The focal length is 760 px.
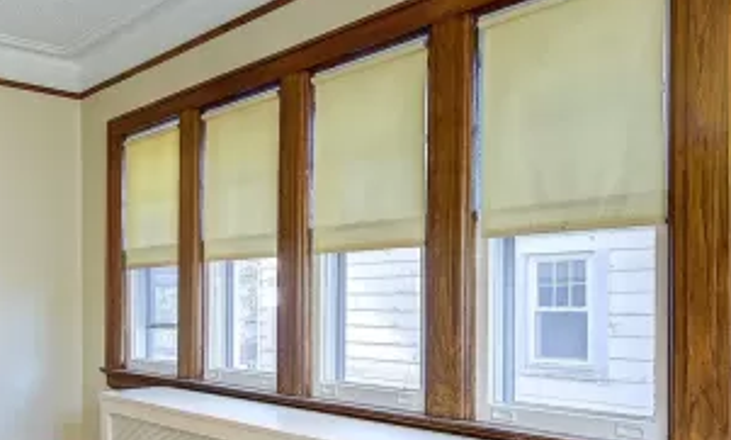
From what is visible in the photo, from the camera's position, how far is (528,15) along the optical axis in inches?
111

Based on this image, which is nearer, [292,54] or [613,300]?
[613,300]

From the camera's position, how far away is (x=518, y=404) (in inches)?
108

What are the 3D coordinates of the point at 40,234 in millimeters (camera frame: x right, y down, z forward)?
(-2231, 104, 4978)

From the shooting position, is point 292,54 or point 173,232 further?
point 173,232

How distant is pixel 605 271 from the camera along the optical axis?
2672 mm

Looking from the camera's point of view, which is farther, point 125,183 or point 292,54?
point 125,183

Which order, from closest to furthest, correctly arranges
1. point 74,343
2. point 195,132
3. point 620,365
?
point 620,365
point 195,132
point 74,343

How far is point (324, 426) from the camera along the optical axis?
2.91 metres

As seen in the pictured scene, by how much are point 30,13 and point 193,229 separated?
5.02 ft

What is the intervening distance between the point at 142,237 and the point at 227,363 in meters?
1.11

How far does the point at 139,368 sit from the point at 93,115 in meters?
1.79

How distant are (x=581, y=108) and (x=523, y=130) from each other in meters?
0.22

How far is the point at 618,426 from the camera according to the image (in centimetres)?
245

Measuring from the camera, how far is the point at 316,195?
11.7 feet

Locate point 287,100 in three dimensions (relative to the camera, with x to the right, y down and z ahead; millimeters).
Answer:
(-391, -549, 3674)

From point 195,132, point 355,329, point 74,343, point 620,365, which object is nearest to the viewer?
point 620,365

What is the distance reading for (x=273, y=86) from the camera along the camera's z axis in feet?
12.5

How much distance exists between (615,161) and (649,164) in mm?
111

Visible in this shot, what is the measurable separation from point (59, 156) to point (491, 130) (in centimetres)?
341

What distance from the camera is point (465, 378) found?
2843 millimetres

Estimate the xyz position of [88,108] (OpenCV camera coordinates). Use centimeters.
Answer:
(-195, -77, 523)

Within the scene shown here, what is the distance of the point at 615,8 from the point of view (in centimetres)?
260
